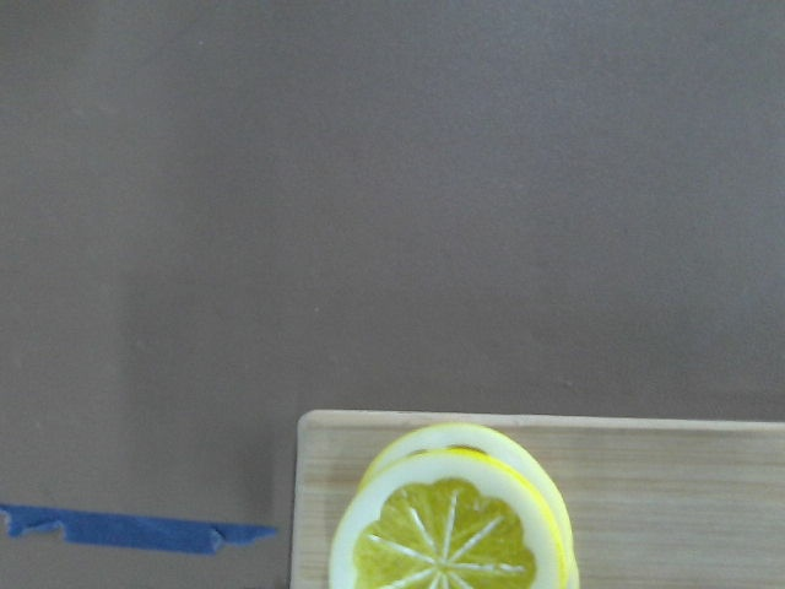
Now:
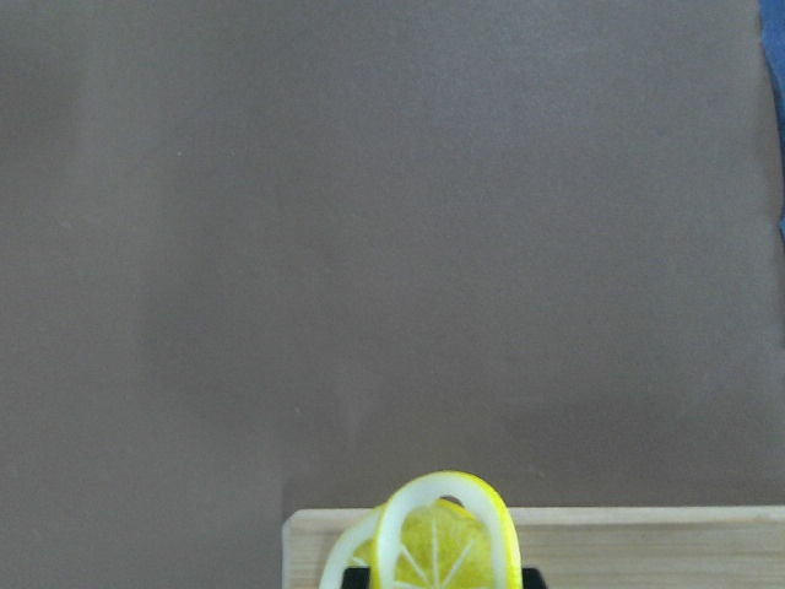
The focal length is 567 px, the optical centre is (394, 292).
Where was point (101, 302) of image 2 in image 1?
[114, 191]
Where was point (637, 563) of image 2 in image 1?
[670, 470]
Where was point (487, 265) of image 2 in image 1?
[521, 168]
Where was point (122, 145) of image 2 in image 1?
[141, 31]
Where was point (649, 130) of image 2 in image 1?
[696, 36]
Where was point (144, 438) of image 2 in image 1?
[154, 332]
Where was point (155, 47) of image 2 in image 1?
out of view
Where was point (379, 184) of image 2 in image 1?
[411, 81]
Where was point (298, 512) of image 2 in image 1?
[316, 410]
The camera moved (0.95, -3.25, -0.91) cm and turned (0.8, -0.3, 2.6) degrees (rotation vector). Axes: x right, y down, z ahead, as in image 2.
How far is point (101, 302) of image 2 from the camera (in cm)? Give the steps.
In image 1: (114, 191)
Lens distortion: small
With the camera's turn undone = (114, 191) rotated by (-0.8, 0.3, -2.6) degrees = (114, 212)
Parallax in y = 212 − 302 = -90 px
Pixels from centre = 212 − 292 = -80 px
Depth = (focal length × move down − pixels from centre × move ahead) / parallax = (567 × (-3.25) − (-80) × (-0.91)) / (-90) = (-1842.75 − 72.8) / (-90) = -1915.55 / (-90) = 21.3 cm
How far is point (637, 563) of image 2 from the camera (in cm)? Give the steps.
In image 1: (670, 470)
Lens distortion: small
With the camera's turn undone = (670, 470) rotated by (-0.8, 0.3, -2.6) degrees = (683, 466)
Parallax in y = 466 − 563 = -97 px
Pixels from centre = 466 − 292 = 174 px
Depth = (focal length × move down − pixels from centre × move ahead) / parallax = (567 × (-3.25) − 174 × (-0.91)) / (-97) = (-1842.75 − (-158.34)) / (-97) = -1684.41 / (-97) = 17.4 cm
